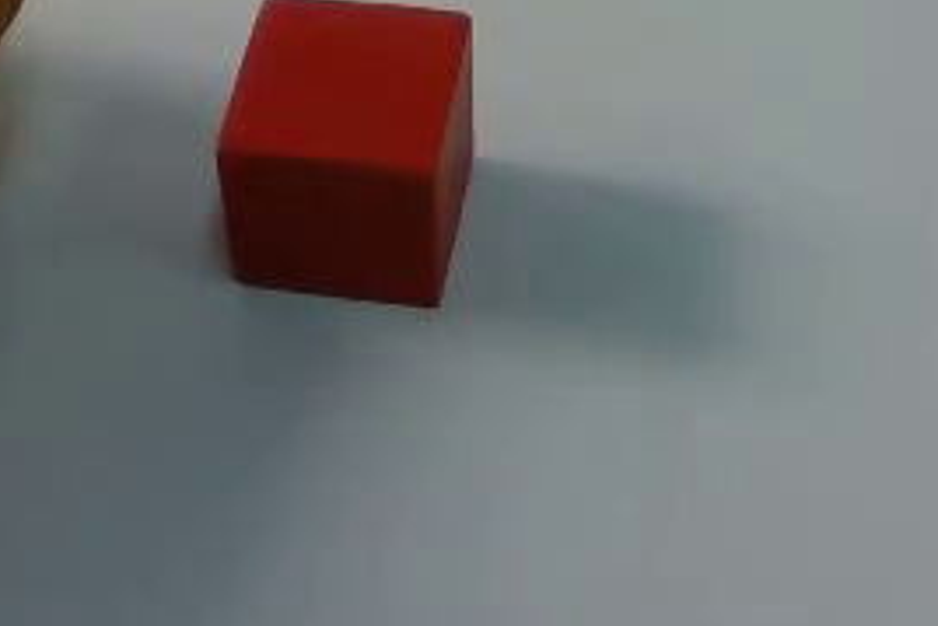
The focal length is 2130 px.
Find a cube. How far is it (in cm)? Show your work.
Pixel: (351, 148)
Endpoints: (329, 294), (362, 2)
Span in the image = sqrt((362 - 329)**2 + (294 - 2)**2) = 294 px
Physical span ~ 6.8 cm
Depth = focal length * physical span / span in the image = 2130 * 6.8 / 294 = 49.3 cm
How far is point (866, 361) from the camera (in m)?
0.483
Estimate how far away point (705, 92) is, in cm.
53.8
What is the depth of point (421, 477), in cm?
46.5
